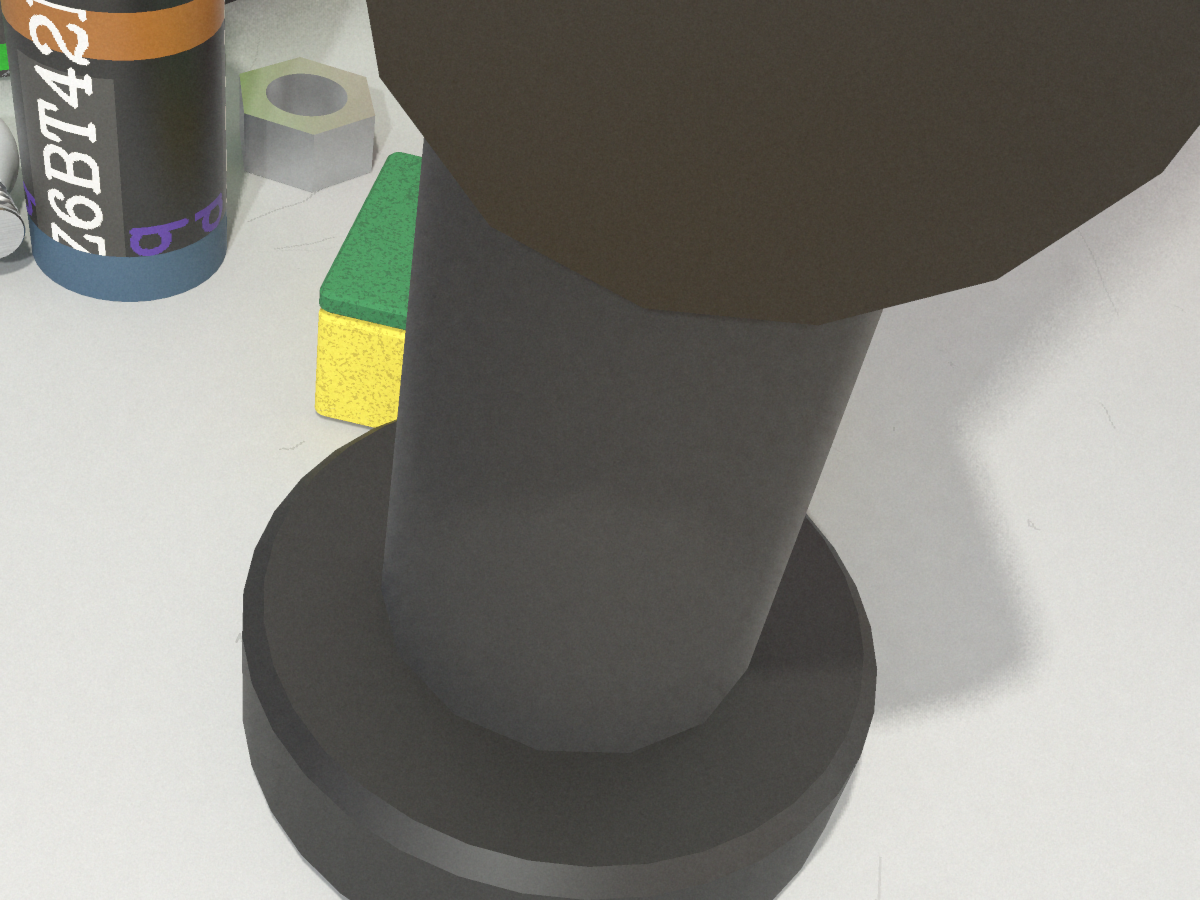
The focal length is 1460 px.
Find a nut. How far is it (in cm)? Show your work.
Pixel: (306, 139)
Edges: (240, 124), (374, 124)
Size in pixels = 374 - 240 = 134 px
True size ≈ 3.9 cm
Depth = focal length · true size / size in pixels = 1460 · 3.9 / 134 = 42.5 cm
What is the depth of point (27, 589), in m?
0.318
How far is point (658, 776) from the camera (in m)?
0.268
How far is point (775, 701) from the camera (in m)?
0.285
